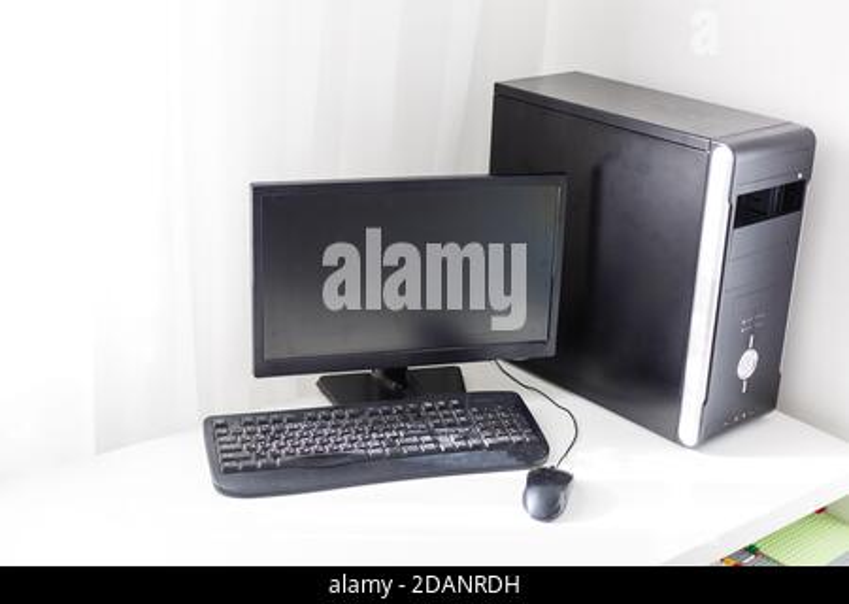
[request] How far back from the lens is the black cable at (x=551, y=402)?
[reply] About 2.44 m from the camera.
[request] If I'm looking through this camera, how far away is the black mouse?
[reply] Somewhere near 2.13 m.
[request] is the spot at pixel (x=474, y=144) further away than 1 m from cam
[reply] yes
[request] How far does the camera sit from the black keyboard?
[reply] Around 2.24 m.
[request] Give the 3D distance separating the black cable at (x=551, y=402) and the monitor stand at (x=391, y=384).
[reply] About 0.23 m apart.
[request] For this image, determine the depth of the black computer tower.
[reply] Looks like 2.29 m.
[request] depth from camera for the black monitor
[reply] The black monitor sits about 2.33 m away.
